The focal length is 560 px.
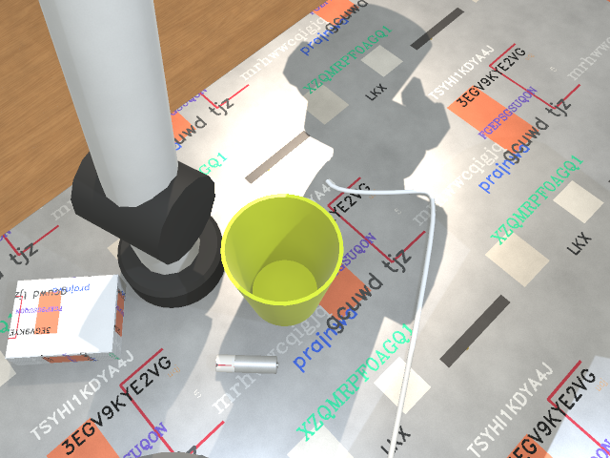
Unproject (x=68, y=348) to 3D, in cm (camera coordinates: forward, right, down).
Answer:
(44.4, -19.4, 9.8)

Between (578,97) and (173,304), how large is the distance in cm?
45.9

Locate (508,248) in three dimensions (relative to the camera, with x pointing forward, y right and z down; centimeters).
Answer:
(51.8, 18.4, 1.8)

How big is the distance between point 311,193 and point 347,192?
0.035m

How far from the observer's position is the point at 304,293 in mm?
492

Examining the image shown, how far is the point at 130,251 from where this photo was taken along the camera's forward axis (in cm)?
47.5

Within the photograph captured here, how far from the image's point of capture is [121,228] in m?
0.377

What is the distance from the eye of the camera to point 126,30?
263 millimetres

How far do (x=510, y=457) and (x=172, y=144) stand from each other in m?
0.345

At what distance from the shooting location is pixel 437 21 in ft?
2.113

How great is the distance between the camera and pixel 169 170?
361mm

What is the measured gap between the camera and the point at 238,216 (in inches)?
16.66

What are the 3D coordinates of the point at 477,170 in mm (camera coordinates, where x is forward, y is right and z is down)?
(555, 168, -57)

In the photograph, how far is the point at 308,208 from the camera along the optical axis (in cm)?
43.4

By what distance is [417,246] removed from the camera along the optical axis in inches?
20.40

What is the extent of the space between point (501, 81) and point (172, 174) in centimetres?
39.8

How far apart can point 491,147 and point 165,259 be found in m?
0.350

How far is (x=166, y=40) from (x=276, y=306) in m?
1.417
